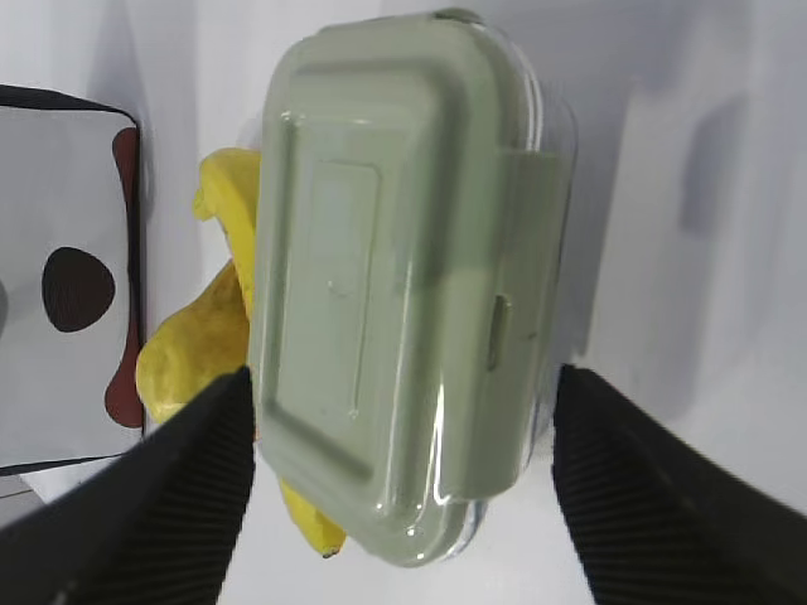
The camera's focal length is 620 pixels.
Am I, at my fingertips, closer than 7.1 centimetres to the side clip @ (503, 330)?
yes

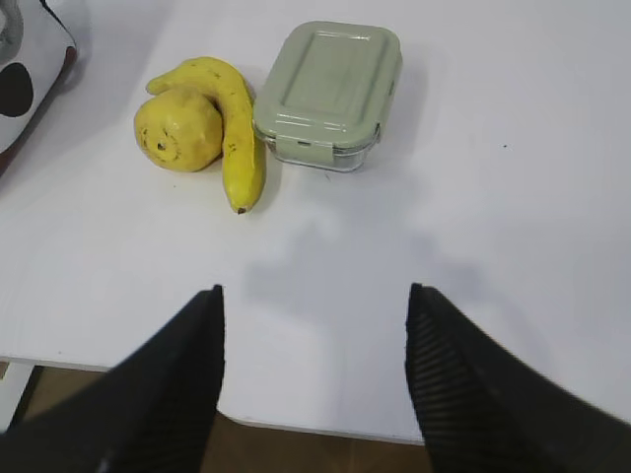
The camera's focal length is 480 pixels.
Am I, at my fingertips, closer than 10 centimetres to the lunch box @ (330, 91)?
no

